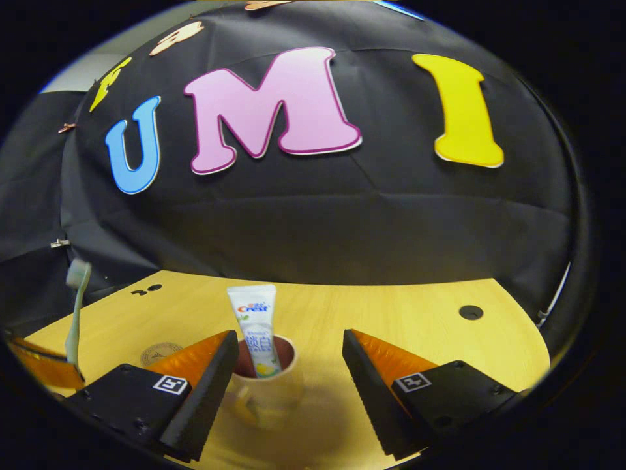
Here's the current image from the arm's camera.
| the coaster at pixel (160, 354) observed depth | 9.5 in |
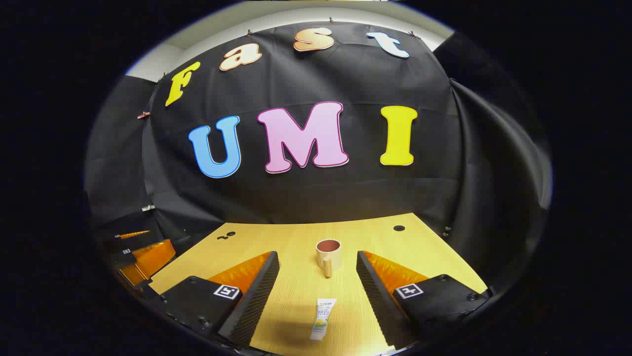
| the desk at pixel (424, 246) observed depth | 17.3 in |
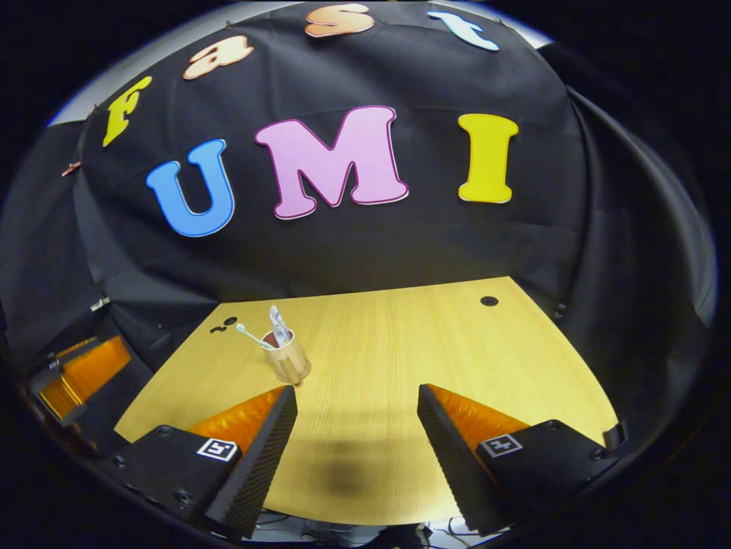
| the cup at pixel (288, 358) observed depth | 17.9 in |
